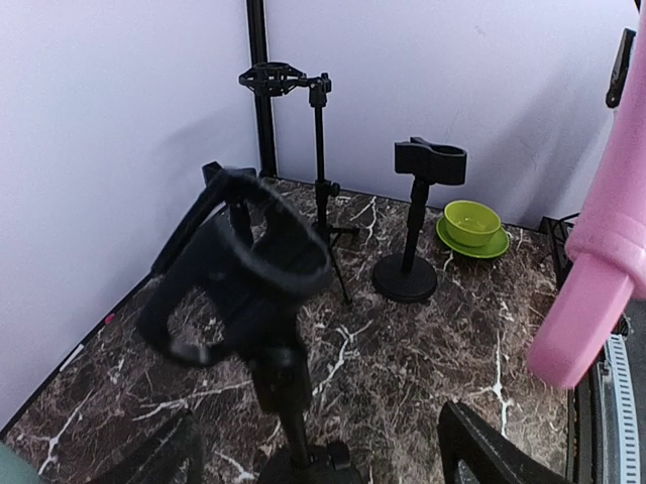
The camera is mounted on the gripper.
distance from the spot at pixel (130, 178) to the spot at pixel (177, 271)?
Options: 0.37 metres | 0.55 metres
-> 0.55 metres
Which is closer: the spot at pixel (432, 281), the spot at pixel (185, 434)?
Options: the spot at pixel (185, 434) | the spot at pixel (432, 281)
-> the spot at pixel (185, 434)
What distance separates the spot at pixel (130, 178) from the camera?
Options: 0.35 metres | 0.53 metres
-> 0.53 metres
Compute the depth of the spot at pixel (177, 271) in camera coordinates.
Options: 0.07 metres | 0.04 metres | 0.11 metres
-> 0.07 metres
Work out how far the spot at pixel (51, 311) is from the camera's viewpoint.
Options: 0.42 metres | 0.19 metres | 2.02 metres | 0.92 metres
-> 0.42 metres
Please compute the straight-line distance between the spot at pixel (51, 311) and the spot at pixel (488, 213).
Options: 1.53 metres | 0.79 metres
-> 0.79 metres
